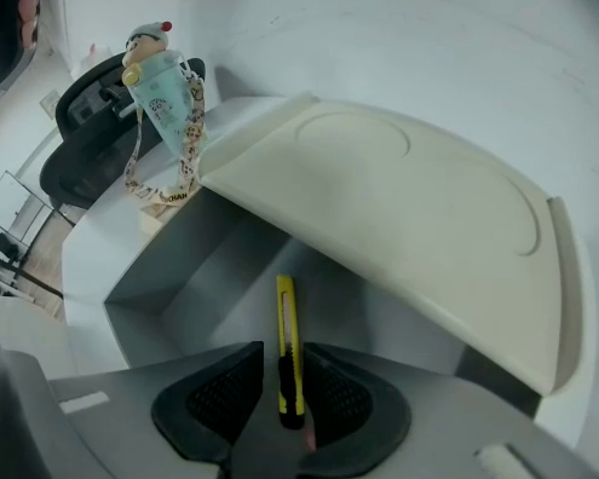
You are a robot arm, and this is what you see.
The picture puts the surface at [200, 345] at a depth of five inches.
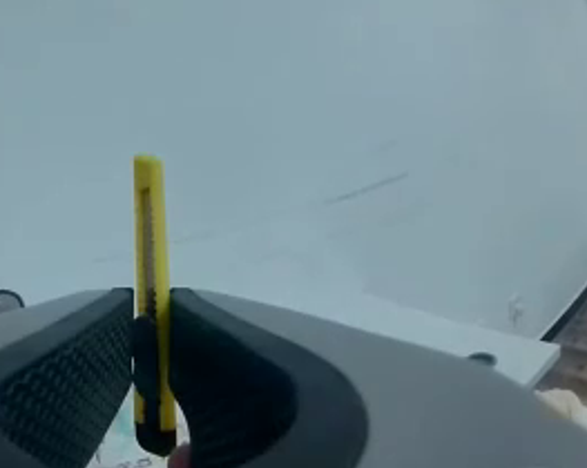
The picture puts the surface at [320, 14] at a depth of forty inches.
